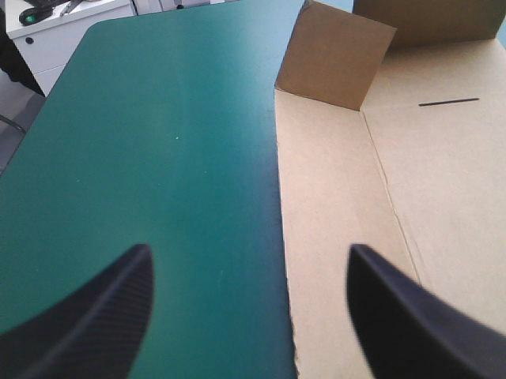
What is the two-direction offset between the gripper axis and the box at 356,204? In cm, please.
You'd move 8.6 cm to the right and 6.7 cm down.
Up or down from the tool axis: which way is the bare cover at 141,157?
It's down in the gripper's frame.
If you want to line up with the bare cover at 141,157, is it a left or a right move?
I'd say left.
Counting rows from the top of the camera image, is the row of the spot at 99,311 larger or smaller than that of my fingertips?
The row number is larger for the spot at 99,311.
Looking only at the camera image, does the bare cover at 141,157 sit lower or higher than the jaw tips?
The bare cover at 141,157 is higher in the camera image.
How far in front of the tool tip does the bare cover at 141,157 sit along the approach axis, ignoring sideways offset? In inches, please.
Close to 11.4 in.
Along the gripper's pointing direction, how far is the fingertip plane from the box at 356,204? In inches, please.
The box at 356,204: 7.3 in.
